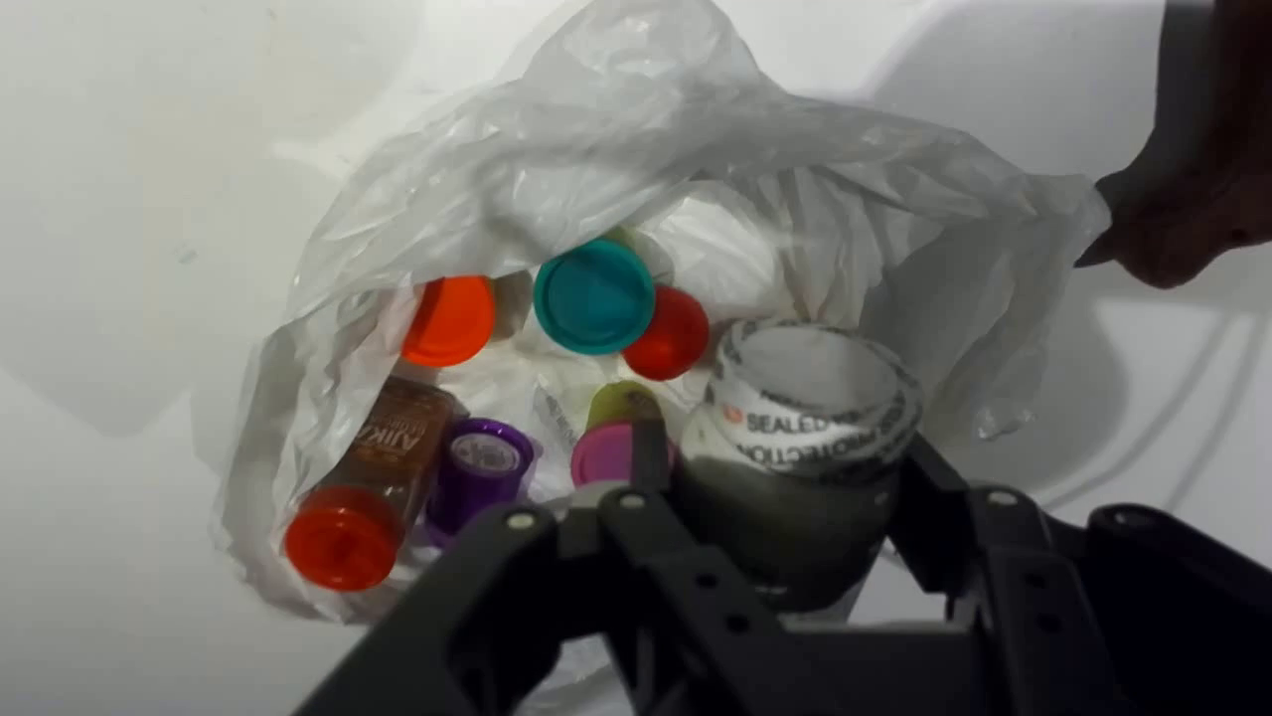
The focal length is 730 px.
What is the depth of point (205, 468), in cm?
40.4
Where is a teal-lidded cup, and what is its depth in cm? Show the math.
Location: (593, 284)
Edges: (543, 326), (649, 273)
Size in pixels = √((649 − 543)² + (326 − 273)²) = 119 px
Physical size ≈ 5.0 cm
Distance = focal length × physical size ÷ size in pixels = 730 × 5.0 ÷ 119 = 30.7 cm
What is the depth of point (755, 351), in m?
0.143
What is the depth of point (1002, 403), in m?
0.290
